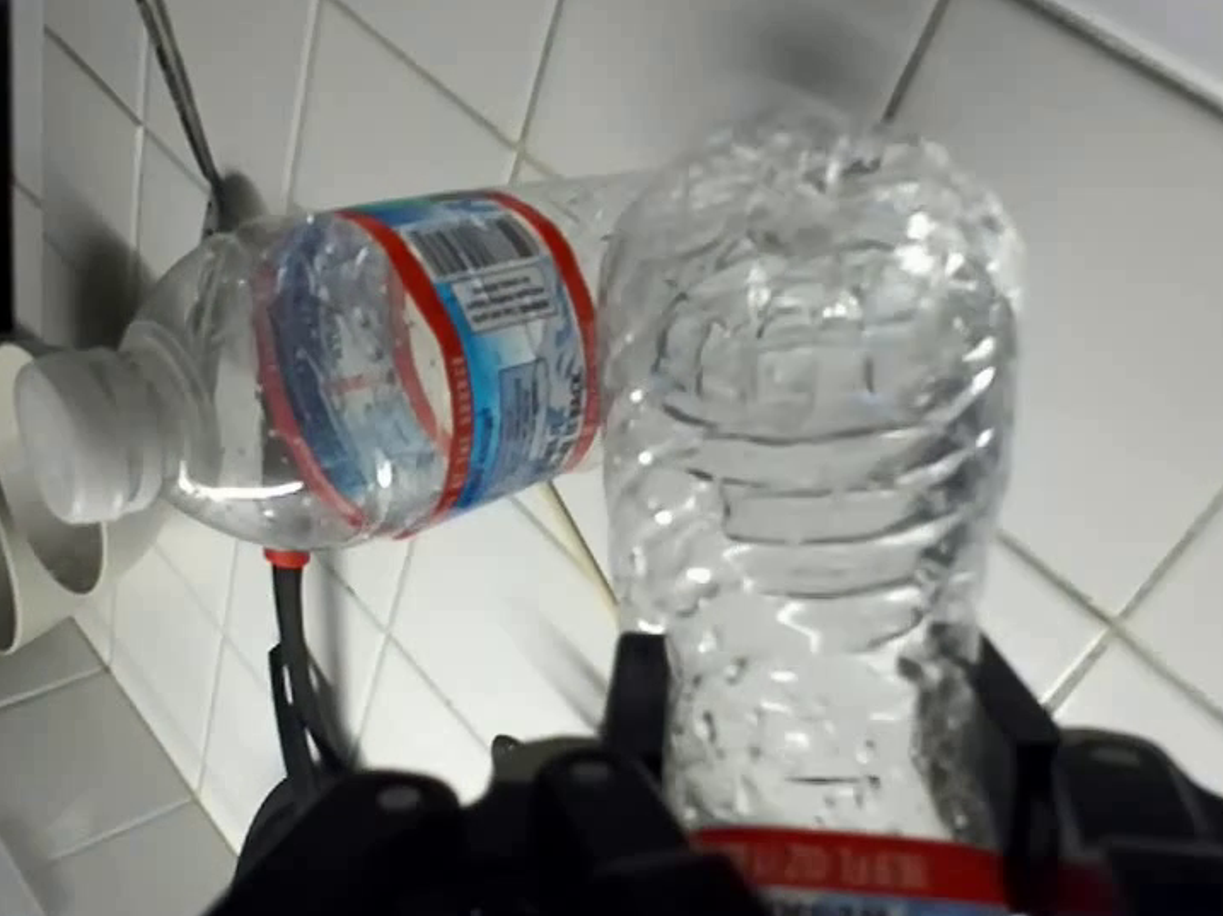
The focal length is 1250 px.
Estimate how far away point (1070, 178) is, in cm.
27.0
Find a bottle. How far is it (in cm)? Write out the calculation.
Location: (341, 391)
Endpoints: (315, 214), (357, 541)
Span in the image = sqrt((357 - 315)**2 + (541 - 214)**2) = 330 px
True span ~ 6.2 cm
Depth = focal length * true span / span in the image = 1250 * 6.2 / 330 = 23.5 cm
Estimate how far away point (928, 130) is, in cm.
29.1
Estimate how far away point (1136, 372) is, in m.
0.27
